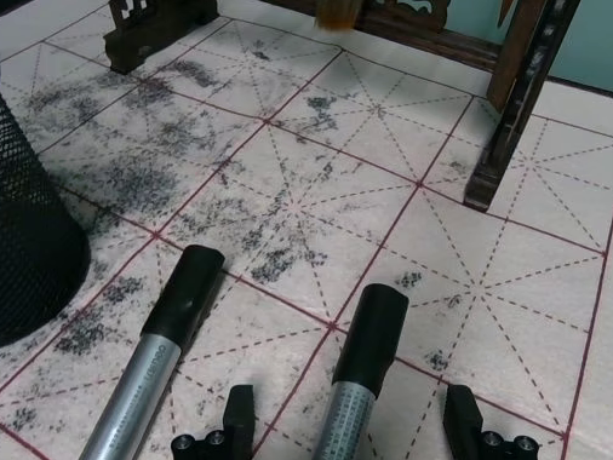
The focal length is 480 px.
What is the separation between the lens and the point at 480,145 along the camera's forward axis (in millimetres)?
282

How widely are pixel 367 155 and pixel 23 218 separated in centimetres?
17.4

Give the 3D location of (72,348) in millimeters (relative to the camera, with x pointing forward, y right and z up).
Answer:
(201, -98, -50)

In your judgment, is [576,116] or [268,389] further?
[576,116]

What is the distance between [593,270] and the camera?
221mm

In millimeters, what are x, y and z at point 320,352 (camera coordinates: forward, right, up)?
(198, 6, -52)

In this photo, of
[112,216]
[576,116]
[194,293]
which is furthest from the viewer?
[576,116]

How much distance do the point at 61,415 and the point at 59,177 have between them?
0.451 ft

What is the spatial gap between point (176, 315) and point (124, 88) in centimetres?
19.3

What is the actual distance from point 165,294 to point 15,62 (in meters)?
0.249

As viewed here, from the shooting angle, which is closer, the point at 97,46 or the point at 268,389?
the point at 268,389

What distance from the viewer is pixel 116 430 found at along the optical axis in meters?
0.166

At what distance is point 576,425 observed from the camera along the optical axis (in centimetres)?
17.4

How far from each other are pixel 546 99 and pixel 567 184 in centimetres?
8.1

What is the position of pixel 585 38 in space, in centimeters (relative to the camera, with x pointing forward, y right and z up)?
(31.2, 18.6, 12.8)

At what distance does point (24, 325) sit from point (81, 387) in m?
0.038

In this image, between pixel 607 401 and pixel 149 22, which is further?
pixel 149 22

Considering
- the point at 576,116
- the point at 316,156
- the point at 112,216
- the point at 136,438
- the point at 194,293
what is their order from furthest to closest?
1. the point at 576,116
2. the point at 316,156
3. the point at 112,216
4. the point at 194,293
5. the point at 136,438

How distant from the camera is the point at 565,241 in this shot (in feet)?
0.765

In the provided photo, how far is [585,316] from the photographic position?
0.672ft

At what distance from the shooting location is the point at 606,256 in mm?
226

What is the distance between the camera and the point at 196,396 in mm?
187

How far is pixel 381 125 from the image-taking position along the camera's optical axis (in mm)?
295
